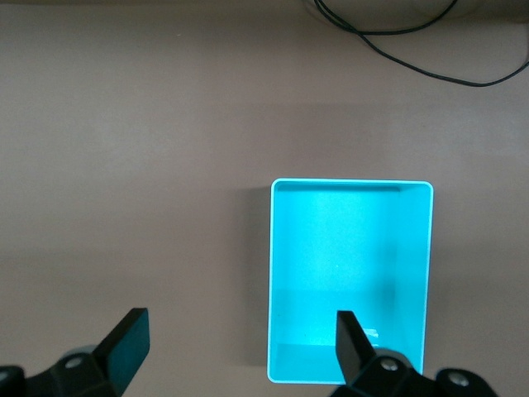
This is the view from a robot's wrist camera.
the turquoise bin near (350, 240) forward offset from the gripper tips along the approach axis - 16.2 in
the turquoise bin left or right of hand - Right
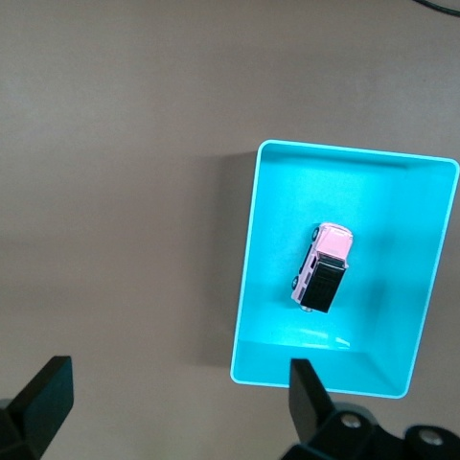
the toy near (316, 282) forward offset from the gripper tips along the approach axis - 13.7 in
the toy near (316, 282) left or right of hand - Right
